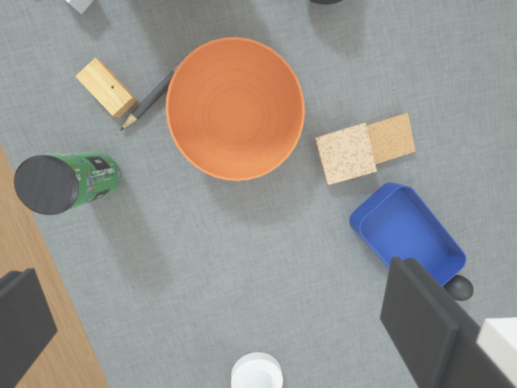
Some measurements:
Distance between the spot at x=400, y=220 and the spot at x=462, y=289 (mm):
149
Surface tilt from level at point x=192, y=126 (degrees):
46
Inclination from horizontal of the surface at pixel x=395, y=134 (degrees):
0
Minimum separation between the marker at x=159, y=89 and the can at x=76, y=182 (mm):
41
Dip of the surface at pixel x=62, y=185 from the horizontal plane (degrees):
0
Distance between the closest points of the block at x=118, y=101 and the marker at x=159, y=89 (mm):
7
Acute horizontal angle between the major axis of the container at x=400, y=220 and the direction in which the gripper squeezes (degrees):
48
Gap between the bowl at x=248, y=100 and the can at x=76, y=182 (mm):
102
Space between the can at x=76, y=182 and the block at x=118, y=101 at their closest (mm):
58
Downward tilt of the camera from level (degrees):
79
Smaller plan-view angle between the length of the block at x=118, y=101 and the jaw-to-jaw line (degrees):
50
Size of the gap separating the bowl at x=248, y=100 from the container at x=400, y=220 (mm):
157
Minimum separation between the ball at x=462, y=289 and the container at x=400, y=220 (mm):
18
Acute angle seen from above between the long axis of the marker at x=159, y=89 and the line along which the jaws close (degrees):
42
